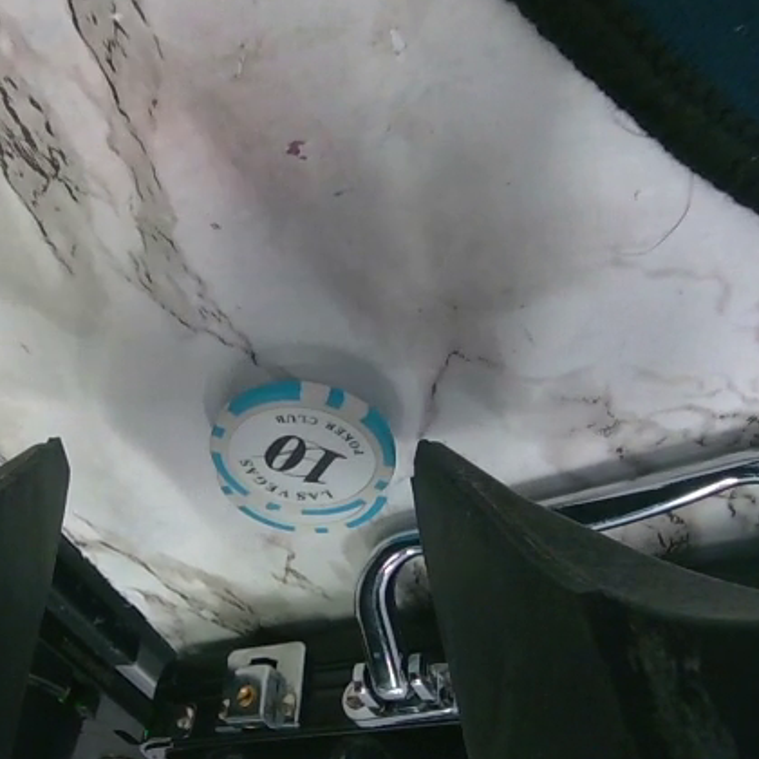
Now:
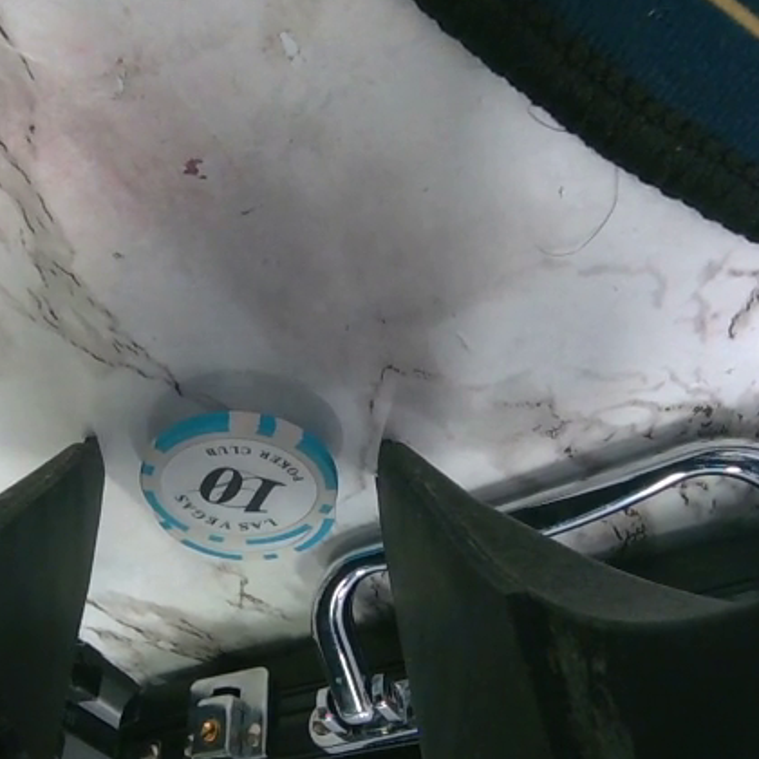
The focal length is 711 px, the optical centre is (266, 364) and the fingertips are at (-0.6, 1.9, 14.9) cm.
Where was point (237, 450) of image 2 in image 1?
[305, 420]
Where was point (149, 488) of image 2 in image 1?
[217, 450]
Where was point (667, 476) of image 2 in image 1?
[717, 481]
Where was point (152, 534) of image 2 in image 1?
[212, 498]
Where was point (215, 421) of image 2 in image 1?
[288, 390]
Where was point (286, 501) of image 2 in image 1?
[344, 474]
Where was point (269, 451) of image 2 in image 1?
[335, 423]
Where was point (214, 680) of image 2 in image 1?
[251, 651]
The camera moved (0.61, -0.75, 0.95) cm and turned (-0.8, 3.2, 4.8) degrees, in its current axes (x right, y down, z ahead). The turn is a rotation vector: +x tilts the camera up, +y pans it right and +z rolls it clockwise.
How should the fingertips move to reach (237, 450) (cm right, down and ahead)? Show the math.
Match in image 1: (305, 420)
Lens distortion: small
With the camera's turn undone = (305, 420) rotated by (0.8, -3.2, -4.8) degrees = (269, 408)
Parallax in y = 408 - 450 = -42 px
Pixels from centre = 408 - 364 = 44 px
Depth = (focal length * move down - pixels from centre * move ahead) / parallax = (711 * (-0.75) - 44 * 0.95) / (-42) = (-533.25 - 41.8) / (-42) = -575.05 / (-42) = 13.7 cm
Right of the camera = (x - centre x) * depth / focal length = (237 - 266) * 13.7 / 711 = -0.6 cm
Down from the camera = (y - centre y) * depth / focal length = (450 - 364) * 13.7 / 711 = 1.7 cm
From the fingertips = (right, down, depth) - fingertips = (-0.6, 1.7, 13.7) - (-0.6, 1.9, 14.9) = (0.0, -0.2, -1.2) cm
Between the fingers? maybe
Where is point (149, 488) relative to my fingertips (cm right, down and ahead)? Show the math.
Match in image 1: (217, 450)
Lens distortion: small
With the camera's turn undone = (217, 450) rotated by (0.8, -3.2, -4.8) degrees = (184, 446)
Parallax in y = 446 - 488 = -42 px
Pixels from centre = 446 - 364 = 82 px
Depth = (focal length * move down - pixels from centre * move ahead) / parallax = (711 * (-0.75) - 82 * 0.95) / (-42) = (-533.25 - 77.9) / (-42) = -611.15 / (-42) = 14.6 cm
Right of the camera = (x - centre x) * depth / focal length = (149 - 266) * 14.6 / 711 = -2.4 cm
Down from the camera = (y - centre y) * depth / focal length = (488 - 364) * 14.6 / 711 = 2.5 cm
From the fingertips = (right, down, depth) - fingertips = (-2.4, 2.5, 14.6) - (-0.6, 1.9, 14.9) = (-1.8, 0.6, -0.3) cm
Between the fingers? yes
